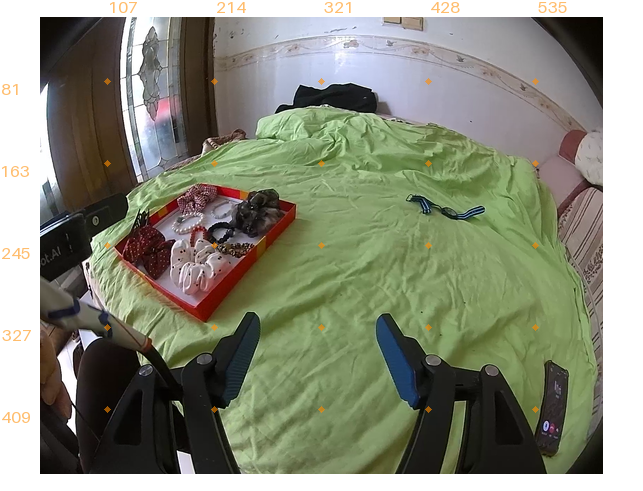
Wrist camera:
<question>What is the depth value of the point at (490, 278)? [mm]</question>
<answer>306</answer>
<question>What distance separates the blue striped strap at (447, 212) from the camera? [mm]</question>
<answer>467</answer>
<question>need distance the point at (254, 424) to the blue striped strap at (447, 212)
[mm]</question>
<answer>569</answer>
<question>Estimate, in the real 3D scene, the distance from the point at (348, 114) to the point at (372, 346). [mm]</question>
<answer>732</answer>
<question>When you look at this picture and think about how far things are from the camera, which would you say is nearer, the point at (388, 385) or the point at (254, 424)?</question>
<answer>point at (254, 424)</answer>
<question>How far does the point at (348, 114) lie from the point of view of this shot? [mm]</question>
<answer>629</answer>
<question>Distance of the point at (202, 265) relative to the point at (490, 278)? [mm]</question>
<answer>475</answer>
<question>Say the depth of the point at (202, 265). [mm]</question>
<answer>253</answer>
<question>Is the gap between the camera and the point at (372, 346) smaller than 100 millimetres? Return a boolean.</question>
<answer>false</answer>
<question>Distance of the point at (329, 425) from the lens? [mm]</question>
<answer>159</answer>
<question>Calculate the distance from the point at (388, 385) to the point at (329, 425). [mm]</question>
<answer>73</answer>
